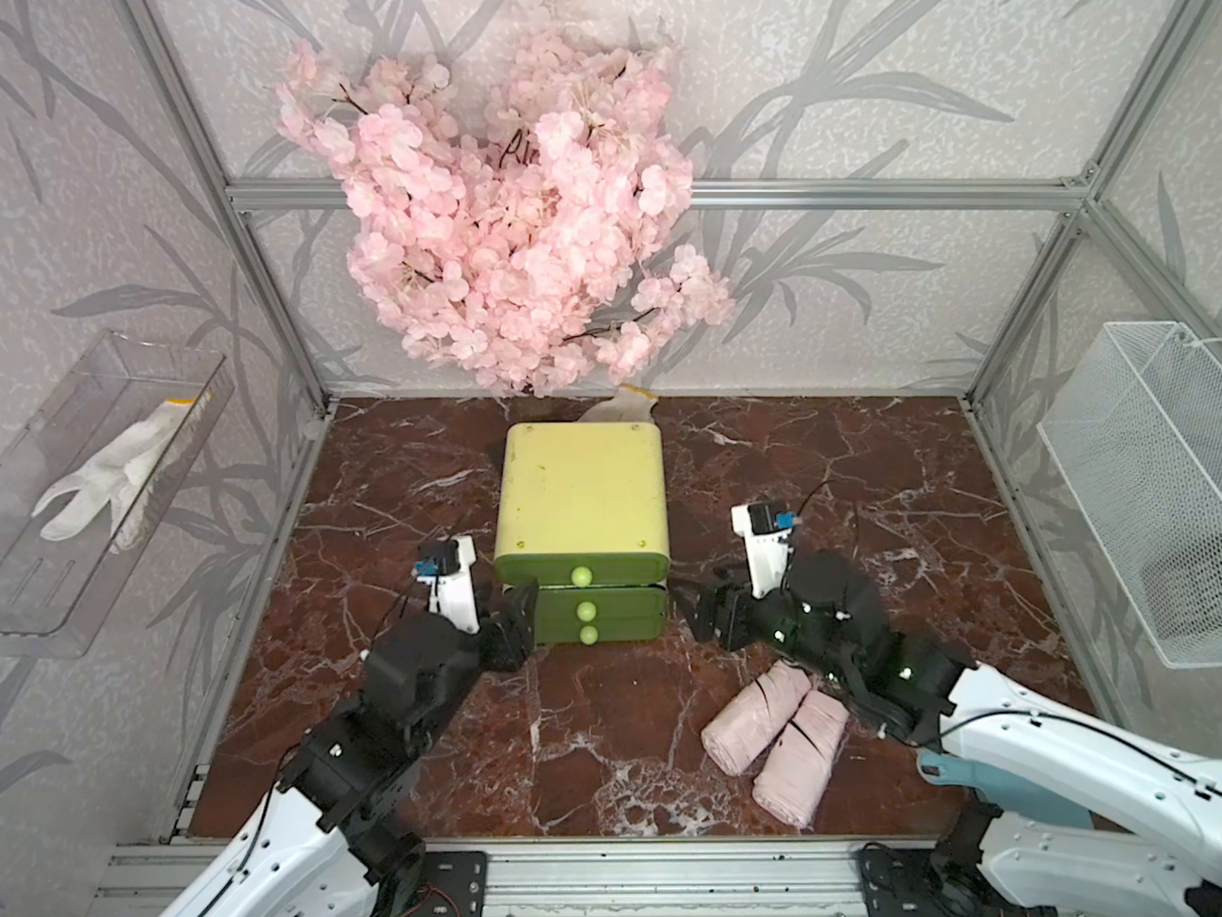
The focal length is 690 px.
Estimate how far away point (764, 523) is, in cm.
66.0
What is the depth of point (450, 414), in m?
1.210
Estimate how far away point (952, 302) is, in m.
1.130
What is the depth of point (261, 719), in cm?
87.9
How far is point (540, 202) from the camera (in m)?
0.701
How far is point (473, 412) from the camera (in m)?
1.212
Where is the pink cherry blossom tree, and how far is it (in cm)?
(516, 240), 74.8 cm
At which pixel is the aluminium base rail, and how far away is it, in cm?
(526, 891), 76.4 cm
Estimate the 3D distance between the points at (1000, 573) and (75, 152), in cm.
125.6
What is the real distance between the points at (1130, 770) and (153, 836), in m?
0.998
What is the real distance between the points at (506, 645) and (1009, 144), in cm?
91.4
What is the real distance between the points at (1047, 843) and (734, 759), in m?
0.315
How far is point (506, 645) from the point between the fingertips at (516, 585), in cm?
11.0
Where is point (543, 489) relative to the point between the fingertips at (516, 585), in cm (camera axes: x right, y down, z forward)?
2.3, -10.2, 6.4
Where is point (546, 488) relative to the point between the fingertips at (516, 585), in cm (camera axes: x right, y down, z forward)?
2.6, -10.3, 6.4
